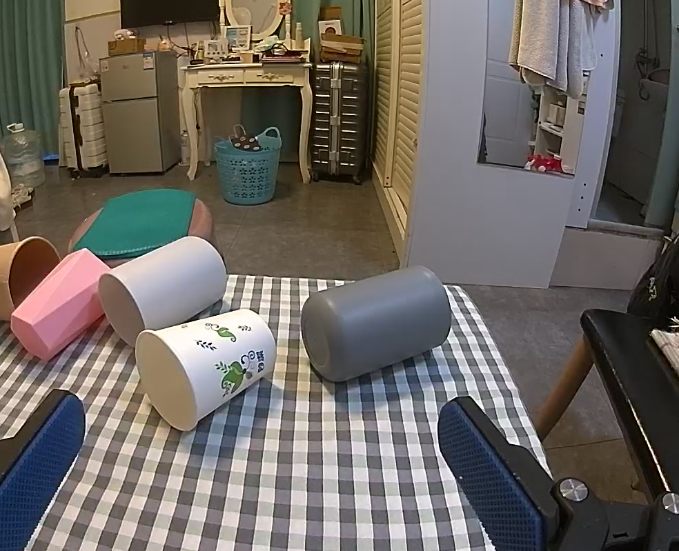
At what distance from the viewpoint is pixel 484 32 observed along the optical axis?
1.098 metres

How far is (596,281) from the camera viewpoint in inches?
60.96

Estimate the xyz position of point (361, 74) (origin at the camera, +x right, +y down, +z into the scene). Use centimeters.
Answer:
(16.1, -112.7, 221.5)

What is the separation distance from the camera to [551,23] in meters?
1.011

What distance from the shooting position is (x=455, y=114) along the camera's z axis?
1229 mm

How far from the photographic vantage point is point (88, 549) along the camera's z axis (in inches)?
6.54

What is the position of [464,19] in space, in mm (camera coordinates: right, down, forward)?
(411, -758, 1082)

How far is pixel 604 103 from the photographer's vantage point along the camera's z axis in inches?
47.44

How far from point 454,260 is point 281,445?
130.8 centimetres

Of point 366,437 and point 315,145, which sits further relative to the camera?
point 315,145

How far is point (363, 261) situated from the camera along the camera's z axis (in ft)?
5.364

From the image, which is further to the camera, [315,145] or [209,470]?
[315,145]

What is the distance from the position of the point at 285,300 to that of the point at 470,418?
32.2 centimetres

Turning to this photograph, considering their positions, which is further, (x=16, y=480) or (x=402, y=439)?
(x=402, y=439)

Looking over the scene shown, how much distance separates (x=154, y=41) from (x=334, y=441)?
295.9 cm

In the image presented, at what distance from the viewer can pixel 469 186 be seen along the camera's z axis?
52.89 inches

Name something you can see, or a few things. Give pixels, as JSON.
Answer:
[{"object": "black chair", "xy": [677, 430]}]

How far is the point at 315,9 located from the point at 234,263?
182.4 cm
